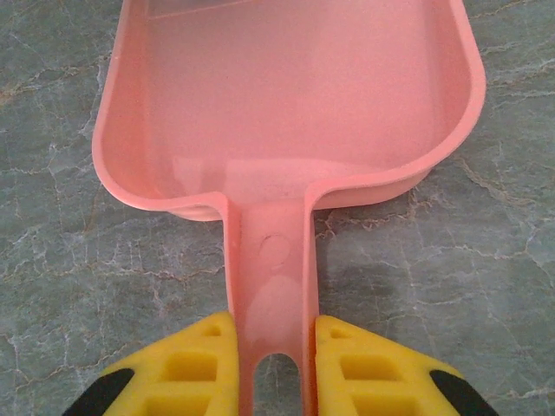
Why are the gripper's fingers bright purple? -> They're actually yellow, with dark tips.
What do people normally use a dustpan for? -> It's used to collect dust and debris swept up from a floor or other surface.
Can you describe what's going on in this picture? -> A gripper's two fingers are positioned on either side of the handle of a plastic dustpan. The dustpan looks empty and lies on a grey, marble-patterned surface with pale veins.
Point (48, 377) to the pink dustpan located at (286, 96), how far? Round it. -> approx. 15 centimeters
